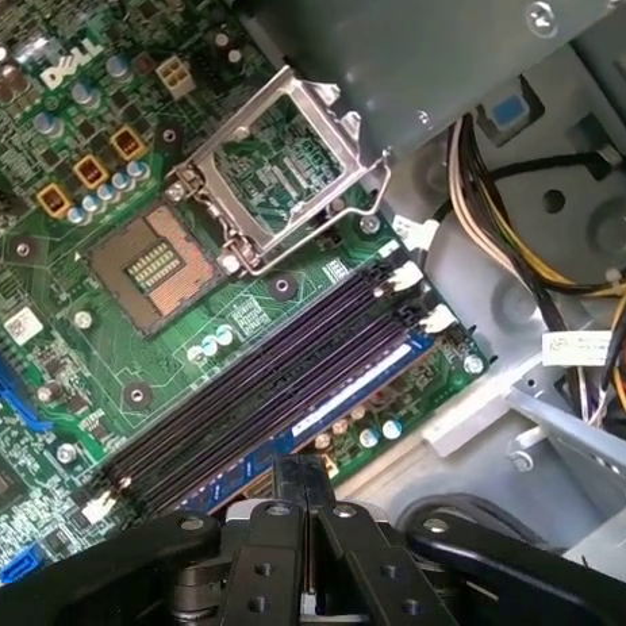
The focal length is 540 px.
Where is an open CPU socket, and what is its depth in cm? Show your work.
Position in the image: (152, 268)
Edges: (123, 228), (184, 307)
Size in the image = sqrt((184 - 123)**2 + (307 - 228)**2) = 100 px
Physical size ~ 4.0 cm
Distance = focal length * physical size / size in the image = 540 * 4.0 / 100 = 21.6 cm
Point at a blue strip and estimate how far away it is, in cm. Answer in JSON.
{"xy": [349, 399], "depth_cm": 19.0}
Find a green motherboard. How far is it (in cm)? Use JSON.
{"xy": [31, 153], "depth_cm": 21.4}
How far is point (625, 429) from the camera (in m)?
0.207
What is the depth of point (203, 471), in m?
0.218
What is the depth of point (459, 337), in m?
0.217
